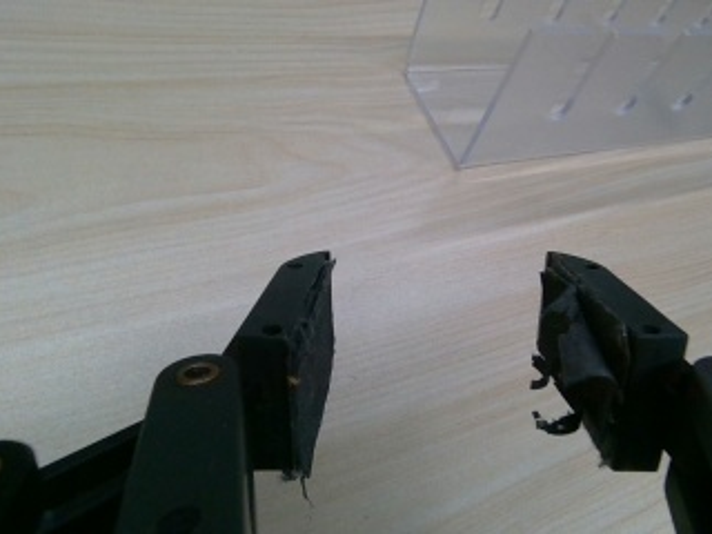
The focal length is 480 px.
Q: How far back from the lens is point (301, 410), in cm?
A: 8 centimeters from the camera.
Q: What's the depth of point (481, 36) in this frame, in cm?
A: Roughly 23 centimeters from the viewpoint.
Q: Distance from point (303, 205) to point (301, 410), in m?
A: I'd say 0.12 meters.
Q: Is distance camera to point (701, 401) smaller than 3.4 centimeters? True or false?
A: false
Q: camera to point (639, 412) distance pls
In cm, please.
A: 7 centimeters from the camera.
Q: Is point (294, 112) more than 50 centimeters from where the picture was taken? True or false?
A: false
